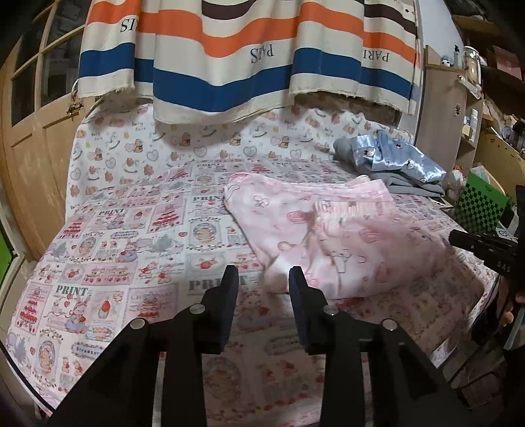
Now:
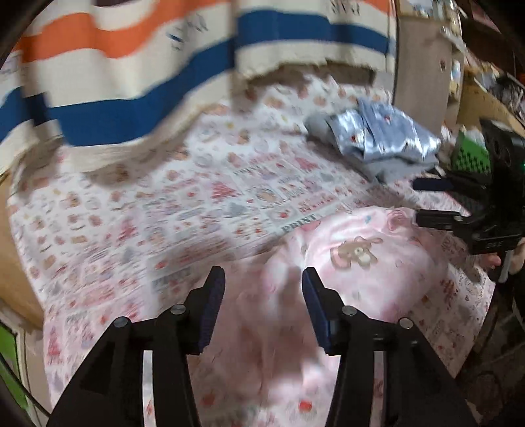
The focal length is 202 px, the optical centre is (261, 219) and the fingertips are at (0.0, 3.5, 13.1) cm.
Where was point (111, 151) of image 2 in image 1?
[191, 114]
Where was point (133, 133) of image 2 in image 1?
[210, 108]
